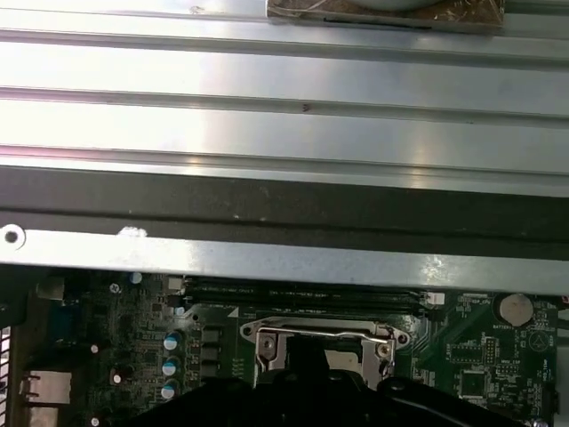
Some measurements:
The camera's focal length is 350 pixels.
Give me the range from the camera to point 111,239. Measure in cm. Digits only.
6.7

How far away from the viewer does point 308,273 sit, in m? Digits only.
0.068

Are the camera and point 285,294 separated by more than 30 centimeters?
no

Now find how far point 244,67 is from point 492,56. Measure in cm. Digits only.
17.2

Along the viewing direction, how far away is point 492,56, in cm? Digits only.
24.2

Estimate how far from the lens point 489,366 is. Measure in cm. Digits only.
21.4

